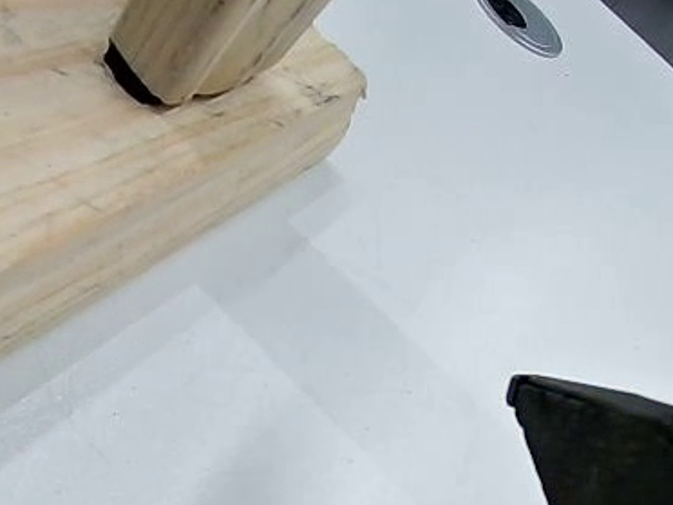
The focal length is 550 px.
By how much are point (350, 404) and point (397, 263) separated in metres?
0.06

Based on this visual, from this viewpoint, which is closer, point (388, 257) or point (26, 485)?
point (26, 485)

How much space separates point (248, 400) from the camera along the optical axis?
0.411 ft

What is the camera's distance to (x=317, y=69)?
0.15 metres

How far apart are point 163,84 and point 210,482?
80mm

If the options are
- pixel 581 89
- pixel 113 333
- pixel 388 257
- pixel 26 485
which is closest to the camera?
pixel 26 485

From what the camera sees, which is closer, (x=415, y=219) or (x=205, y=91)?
(x=205, y=91)

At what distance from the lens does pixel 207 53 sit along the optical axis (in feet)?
0.34

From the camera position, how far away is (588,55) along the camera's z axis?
343 millimetres

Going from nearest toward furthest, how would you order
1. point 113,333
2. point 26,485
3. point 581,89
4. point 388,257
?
point 26,485, point 113,333, point 388,257, point 581,89

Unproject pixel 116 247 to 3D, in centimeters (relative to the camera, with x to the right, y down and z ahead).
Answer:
(-4.0, -0.1, 9.9)

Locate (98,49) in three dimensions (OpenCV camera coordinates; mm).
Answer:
(-48, -40, 114)

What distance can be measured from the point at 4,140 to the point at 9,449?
0.06 metres

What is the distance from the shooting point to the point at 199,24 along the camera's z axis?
10.2 cm

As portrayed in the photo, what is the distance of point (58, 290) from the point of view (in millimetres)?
92

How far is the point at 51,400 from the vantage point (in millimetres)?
103

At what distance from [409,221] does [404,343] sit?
49 mm

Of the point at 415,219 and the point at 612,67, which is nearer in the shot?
the point at 415,219

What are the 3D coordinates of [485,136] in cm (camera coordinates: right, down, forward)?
(5.8, -4.4, 24.6)

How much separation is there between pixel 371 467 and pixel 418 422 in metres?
0.02

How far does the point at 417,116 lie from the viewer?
231mm

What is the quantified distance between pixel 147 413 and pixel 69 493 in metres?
0.02

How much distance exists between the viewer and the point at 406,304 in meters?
0.17
